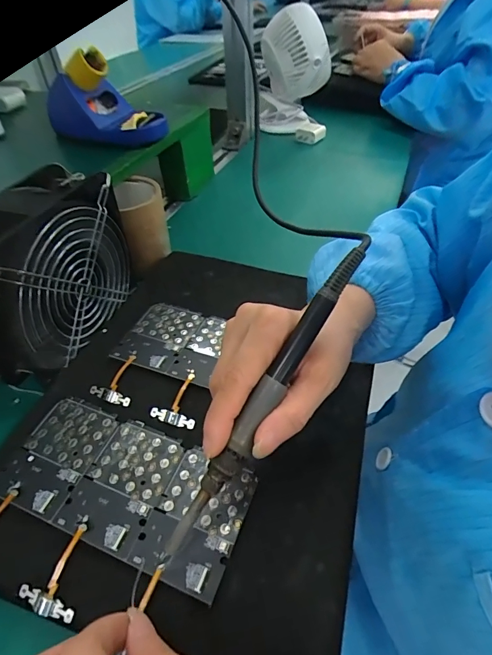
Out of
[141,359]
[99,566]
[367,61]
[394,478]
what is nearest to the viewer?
[99,566]

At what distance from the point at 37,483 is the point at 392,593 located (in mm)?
259

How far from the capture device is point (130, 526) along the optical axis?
0.239 metres

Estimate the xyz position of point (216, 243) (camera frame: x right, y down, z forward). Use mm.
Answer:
(-46, -130, 596)

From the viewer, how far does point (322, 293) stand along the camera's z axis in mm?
214

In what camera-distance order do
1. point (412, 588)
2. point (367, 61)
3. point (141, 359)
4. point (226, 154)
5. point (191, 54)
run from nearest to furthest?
point (412, 588), point (141, 359), point (226, 154), point (367, 61), point (191, 54)

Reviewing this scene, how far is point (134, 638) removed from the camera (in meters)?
0.168

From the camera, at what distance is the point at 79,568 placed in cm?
22.5

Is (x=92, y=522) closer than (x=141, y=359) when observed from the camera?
Yes

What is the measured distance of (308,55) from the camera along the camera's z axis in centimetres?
64.4

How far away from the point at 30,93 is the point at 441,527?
0.815 meters

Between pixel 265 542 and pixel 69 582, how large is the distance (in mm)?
115

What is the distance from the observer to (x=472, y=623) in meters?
0.190

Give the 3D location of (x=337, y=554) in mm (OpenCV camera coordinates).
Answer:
(55, 138, 234)

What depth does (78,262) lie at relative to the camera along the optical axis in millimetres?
318

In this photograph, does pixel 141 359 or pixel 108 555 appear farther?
pixel 141 359

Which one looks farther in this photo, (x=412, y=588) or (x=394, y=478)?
(x=394, y=478)

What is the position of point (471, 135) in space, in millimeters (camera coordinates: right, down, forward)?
(405, -346, 693)

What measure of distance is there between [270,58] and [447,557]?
79.7cm

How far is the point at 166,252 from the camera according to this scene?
1.497ft

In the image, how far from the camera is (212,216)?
0.591m

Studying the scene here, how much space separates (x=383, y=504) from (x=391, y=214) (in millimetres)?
256

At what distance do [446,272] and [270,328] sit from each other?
0.206 metres
